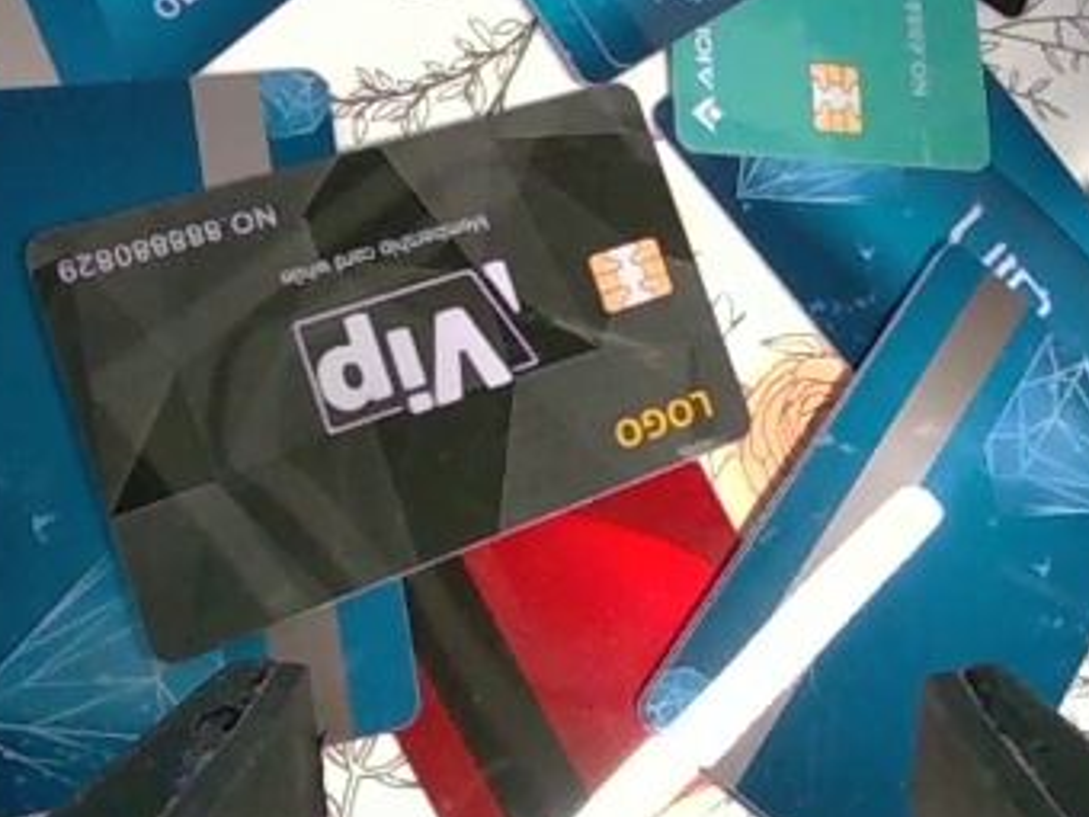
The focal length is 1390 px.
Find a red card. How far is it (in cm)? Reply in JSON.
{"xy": [581, 629], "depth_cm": 18.3}
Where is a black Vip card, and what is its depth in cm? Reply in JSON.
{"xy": [389, 360], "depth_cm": 18.1}
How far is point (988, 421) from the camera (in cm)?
20.9
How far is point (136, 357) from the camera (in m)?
0.170
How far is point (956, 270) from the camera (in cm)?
21.3
